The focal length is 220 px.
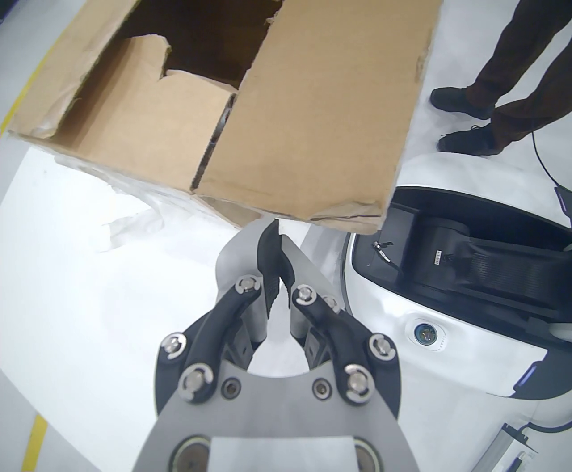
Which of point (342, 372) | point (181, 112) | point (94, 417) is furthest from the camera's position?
point (94, 417)

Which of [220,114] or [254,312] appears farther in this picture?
[220,114]

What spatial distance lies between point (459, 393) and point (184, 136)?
115.8 centimetres

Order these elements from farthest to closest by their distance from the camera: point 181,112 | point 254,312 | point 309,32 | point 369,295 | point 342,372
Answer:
point 369,295 → point 181,112 → point 309,32 → point 254,312 → point 342,372

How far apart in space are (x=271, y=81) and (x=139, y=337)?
0.361m

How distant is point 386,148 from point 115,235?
1.303 feet

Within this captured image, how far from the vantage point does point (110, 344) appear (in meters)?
0.310

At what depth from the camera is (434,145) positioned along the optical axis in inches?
34.94

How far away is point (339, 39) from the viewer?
12.2 cm

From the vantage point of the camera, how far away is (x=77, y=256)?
341 mm

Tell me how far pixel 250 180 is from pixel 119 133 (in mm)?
120

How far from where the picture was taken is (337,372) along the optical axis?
0.203 ft

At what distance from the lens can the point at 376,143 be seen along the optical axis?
9.9 cm

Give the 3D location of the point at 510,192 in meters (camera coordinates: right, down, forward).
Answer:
(0.596, -0.116, 0.502)

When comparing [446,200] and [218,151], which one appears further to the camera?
[446,200]

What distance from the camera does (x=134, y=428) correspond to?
28.6 centimetres

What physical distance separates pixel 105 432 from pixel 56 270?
0.271 meters

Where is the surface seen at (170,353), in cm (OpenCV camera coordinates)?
(-3.6, 3.9, 7.0)

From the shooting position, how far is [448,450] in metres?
0.705

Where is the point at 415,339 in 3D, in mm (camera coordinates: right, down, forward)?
(317, 233, 476)

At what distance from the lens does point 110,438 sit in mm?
287

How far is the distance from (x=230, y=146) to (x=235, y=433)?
140 mm

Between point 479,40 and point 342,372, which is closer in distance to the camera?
point 342,372
